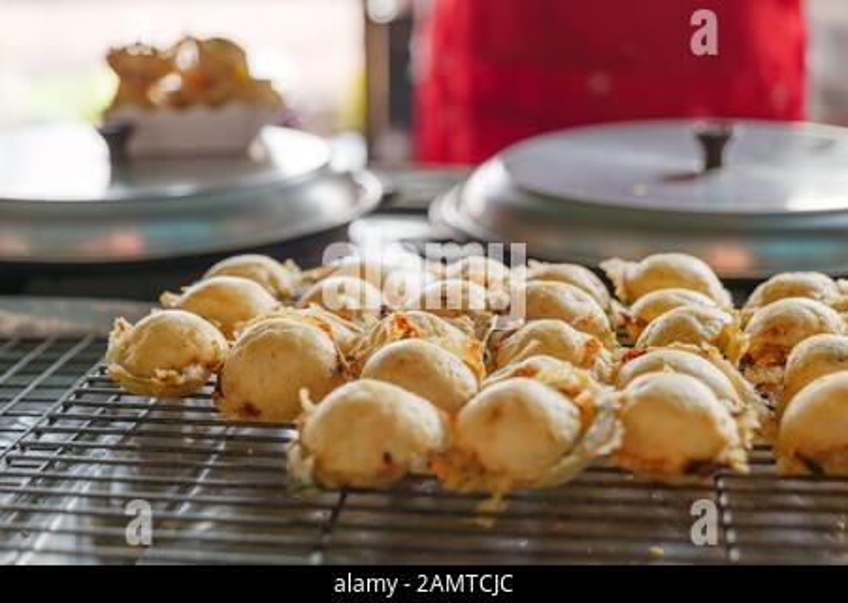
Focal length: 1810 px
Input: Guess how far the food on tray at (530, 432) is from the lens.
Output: The camera is 20 inches from the food on tray at (530, 432).
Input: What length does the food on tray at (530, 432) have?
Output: It measures roughly 2 inches.
